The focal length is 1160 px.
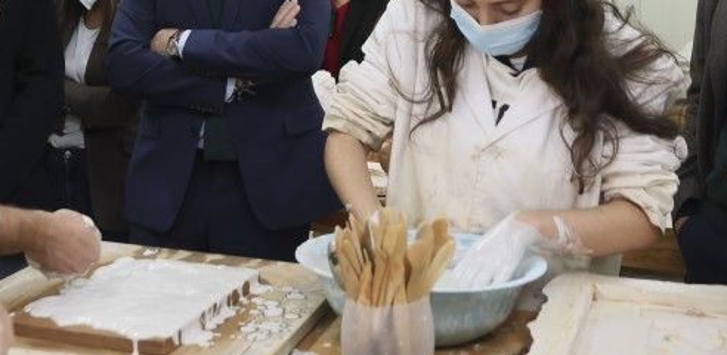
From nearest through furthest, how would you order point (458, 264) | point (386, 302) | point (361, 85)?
point (386, 302) < point (458, 264) < point (361, 85)

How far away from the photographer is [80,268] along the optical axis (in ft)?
6.27

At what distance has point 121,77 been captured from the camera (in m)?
2.92

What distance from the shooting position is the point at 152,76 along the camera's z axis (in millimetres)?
2875

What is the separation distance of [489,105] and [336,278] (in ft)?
1.90

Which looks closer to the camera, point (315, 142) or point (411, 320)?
point (411, 320)

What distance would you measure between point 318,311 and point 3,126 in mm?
1231

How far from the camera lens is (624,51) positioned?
2.21 m

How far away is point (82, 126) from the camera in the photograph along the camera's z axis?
359cm

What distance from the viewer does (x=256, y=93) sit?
2.90 m

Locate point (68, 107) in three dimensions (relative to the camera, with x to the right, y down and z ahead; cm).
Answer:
(-92, -22, 353)

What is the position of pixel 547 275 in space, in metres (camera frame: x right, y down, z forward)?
(0.32, 0.17, 2.12)

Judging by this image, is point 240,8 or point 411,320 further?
point 240,8

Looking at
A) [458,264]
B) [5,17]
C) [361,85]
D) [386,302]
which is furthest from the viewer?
[5,17]

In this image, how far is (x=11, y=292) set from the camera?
1.92 m

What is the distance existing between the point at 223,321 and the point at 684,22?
7.17m

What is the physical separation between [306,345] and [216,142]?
1167 mm

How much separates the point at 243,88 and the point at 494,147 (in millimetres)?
918

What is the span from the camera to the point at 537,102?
2.18m

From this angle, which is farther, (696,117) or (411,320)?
(696,117)

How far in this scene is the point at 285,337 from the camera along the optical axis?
1.77m

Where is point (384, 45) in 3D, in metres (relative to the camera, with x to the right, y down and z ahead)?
(0.04, -0.26, 2.32)

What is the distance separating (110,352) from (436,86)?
0.87 m
